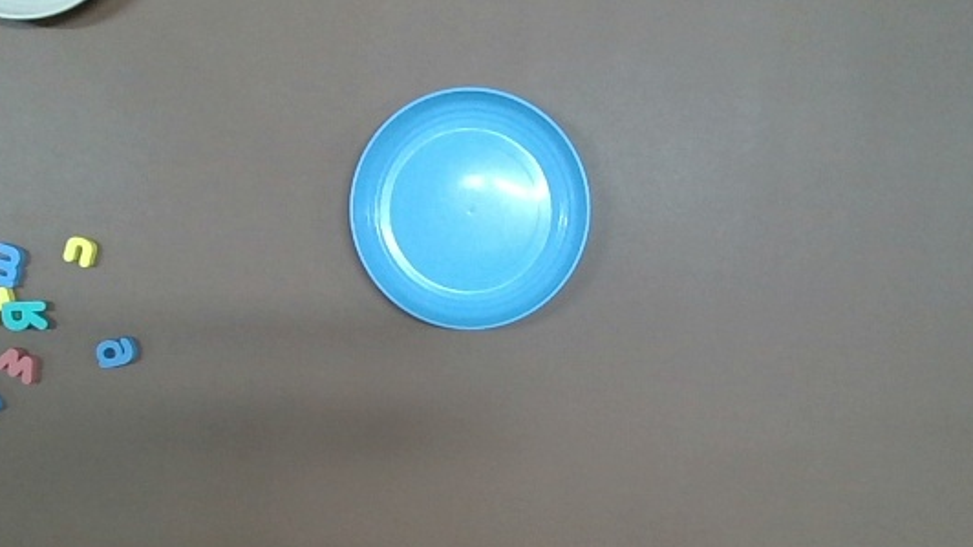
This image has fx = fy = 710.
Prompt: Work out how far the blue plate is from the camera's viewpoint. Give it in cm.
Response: 60.1 cm.

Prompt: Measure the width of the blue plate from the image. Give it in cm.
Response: 19.7 cm.

